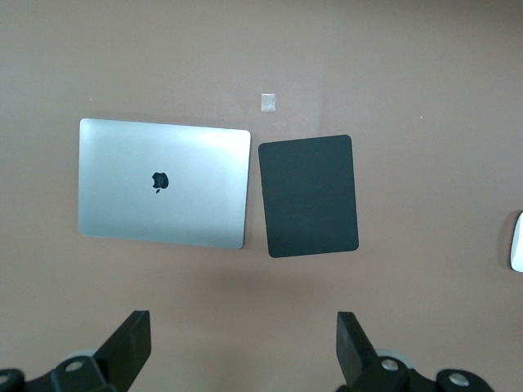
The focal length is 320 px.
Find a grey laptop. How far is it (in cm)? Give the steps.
Location: (162, 183)
Edges: (79, 177), (246, 189)
Apparent size = sqrt((246 - 79)**2 + (189 - 177)**2) = 167 px
Real size ~ 30.3 cm
Depth = focal length * real size / apparent size = 320 * 30.3 / 167 = 58.1 cm
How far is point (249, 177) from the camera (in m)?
0.563
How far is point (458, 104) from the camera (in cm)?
53.8
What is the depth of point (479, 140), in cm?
54.3
